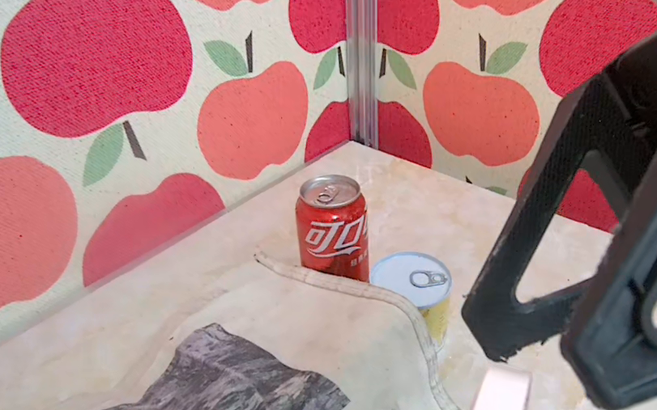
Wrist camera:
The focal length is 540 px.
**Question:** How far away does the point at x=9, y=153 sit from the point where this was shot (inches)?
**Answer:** 21.9 inches.

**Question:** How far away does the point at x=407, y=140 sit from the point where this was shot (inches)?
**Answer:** 35.0 inches.

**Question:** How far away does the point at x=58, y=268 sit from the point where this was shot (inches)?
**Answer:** 24.1 inches.

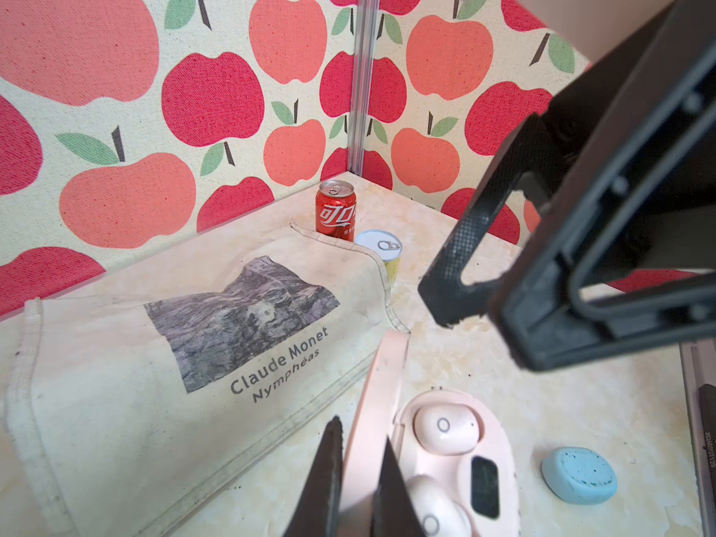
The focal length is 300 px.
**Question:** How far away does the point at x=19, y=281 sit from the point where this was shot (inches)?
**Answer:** 15.7 inches.

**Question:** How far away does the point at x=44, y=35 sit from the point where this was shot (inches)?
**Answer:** 13.2 inches.

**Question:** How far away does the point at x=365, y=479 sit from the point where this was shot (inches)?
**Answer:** 2.8 inches.

